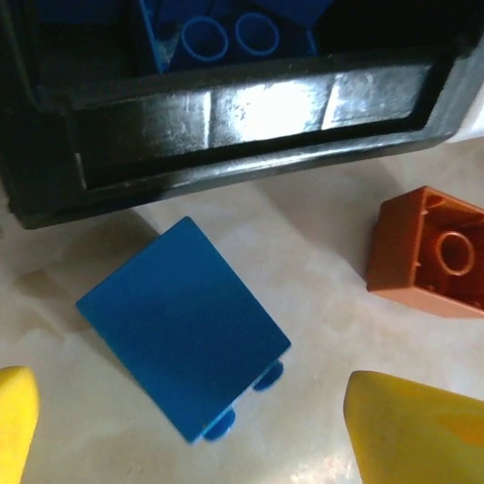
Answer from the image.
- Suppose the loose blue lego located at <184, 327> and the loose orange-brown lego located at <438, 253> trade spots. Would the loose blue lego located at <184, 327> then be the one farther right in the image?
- yes
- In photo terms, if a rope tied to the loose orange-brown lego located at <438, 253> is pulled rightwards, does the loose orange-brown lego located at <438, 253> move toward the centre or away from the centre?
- away from the centre
